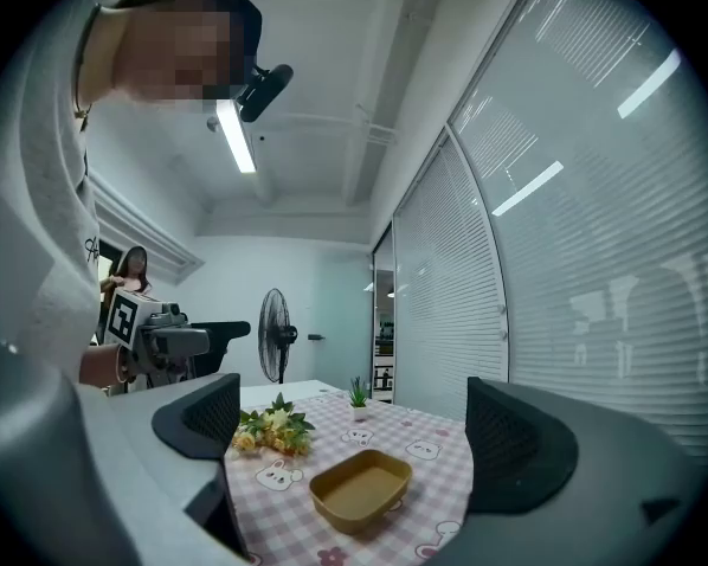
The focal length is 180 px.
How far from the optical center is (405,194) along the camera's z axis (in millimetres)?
1604

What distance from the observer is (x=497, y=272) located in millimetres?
622

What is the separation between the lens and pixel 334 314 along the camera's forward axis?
2.464 m

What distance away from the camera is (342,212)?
3.031 metres

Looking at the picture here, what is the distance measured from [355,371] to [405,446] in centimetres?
211.3

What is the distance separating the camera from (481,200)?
71.6 cm

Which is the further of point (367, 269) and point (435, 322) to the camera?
point (367, 269)

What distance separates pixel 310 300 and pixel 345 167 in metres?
2.101

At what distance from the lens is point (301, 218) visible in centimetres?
288.1

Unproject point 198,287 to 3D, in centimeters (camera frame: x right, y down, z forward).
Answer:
(-244.3, 4.3, 226.6)

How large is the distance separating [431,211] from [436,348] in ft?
3.076

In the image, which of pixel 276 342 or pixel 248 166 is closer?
pixel 276 342

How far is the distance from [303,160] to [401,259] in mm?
2123

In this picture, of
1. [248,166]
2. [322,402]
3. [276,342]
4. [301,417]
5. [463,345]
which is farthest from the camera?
[248,166]

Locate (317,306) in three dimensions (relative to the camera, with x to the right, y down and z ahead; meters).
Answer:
(-0.507, 0.324, 2.465)

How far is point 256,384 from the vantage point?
2.071 m

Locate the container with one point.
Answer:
(360, 490)

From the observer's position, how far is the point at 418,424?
1.488 ft
